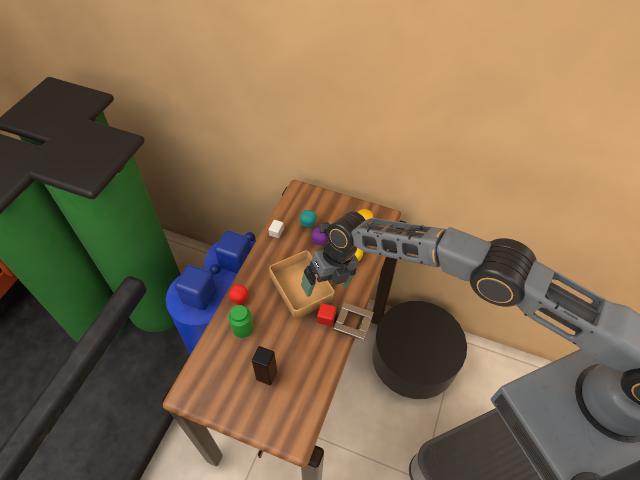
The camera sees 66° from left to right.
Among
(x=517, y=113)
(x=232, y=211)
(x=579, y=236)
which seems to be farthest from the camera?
(x=232, y=211)

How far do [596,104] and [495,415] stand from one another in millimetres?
1070

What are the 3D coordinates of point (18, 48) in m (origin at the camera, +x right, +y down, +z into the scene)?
(-1.105, -0.702, 1.820)

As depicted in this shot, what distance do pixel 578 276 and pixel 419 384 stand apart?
675mm

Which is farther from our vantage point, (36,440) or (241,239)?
(241,239)

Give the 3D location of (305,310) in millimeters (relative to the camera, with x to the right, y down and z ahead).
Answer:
(-40, 196, 1382)

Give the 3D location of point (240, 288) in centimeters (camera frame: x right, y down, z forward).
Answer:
(-22.4, 13.7, 139.9)

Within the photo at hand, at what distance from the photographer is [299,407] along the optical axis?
1.254 metres

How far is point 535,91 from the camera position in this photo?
47.73 inches

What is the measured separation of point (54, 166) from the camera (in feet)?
4.570

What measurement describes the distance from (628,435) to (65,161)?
59.41 inches

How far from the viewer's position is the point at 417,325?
78.76 inches

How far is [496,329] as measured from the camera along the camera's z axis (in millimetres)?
2070

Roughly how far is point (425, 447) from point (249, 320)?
2.592ft

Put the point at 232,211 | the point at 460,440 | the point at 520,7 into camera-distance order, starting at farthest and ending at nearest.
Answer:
the point at 232,211 > the point at 460,440 > the point at 520,7

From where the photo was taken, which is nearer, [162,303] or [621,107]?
[621,107]

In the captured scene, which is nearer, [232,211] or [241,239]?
[241,239]

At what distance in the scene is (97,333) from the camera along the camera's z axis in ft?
4.837

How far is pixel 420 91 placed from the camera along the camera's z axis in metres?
1.332

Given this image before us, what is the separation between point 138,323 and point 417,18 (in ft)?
5.142

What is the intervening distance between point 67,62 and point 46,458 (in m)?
1.425

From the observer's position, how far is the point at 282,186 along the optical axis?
6.125ft

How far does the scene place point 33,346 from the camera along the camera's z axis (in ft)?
6.701
